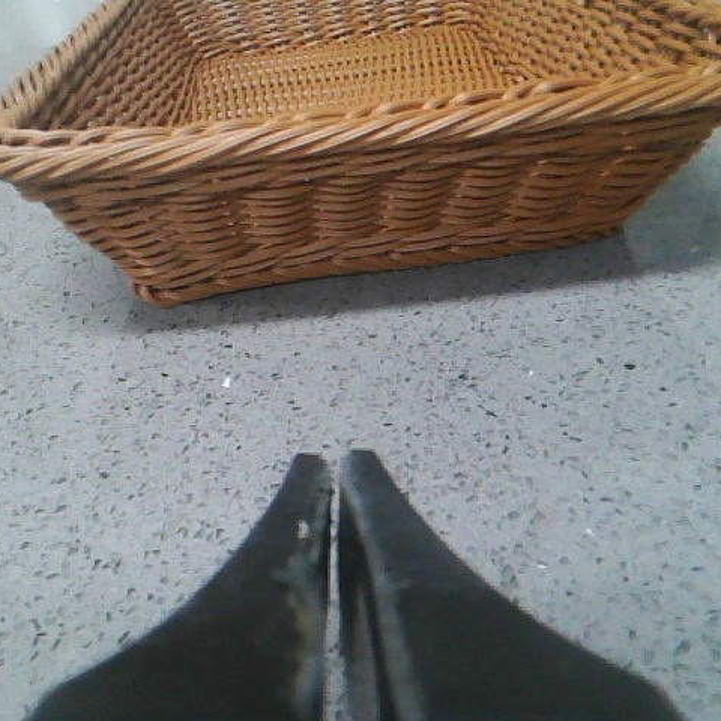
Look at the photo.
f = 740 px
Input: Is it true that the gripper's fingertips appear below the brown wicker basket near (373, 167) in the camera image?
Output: Yes.
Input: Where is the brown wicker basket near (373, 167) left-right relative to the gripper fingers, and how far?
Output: Approximately 1.4 cm to the right.
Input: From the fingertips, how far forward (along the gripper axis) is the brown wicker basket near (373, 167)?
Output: That'd be 11.3 cm.
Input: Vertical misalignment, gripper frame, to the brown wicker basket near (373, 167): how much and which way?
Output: Should be 4.2 cm up.
